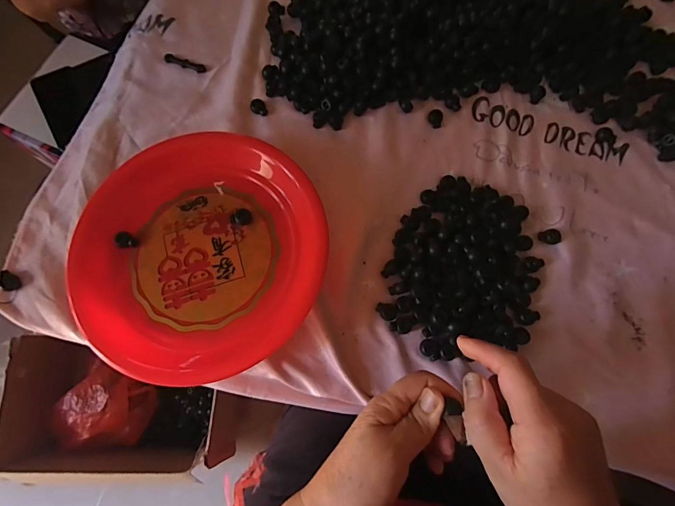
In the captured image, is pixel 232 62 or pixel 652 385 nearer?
pixel 652 385

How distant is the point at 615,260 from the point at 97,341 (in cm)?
55.5

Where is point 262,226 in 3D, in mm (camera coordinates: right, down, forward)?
(-82, -29, 394)

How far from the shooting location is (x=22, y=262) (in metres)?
0.385

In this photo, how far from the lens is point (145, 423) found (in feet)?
2.469

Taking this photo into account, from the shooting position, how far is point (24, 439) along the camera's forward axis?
649 millimetres

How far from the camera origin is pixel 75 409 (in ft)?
2.215

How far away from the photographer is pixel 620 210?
1.464 feet

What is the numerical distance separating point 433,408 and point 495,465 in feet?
0.163

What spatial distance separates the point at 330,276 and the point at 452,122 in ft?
0.817

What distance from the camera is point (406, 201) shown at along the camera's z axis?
432 millimetres

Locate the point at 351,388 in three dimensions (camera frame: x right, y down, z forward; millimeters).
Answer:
(14, 136, 375)

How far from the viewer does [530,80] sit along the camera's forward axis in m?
0.478

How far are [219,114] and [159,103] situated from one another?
0.258 ft

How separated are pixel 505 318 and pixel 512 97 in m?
0.284

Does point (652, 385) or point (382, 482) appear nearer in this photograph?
point (382, 482)

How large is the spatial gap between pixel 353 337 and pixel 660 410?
318mm

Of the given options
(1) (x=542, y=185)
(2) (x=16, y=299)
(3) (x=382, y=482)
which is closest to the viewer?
(3) (x=382, y=482)

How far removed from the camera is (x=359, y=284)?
40.9 centimetres

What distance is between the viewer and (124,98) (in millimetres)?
448

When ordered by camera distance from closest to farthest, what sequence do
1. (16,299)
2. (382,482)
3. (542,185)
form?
(382,482)
(16,299)
(542,185)

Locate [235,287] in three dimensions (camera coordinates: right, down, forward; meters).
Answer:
(-0.106, 0.035, 0.376)

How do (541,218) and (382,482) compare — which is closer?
(382,482)
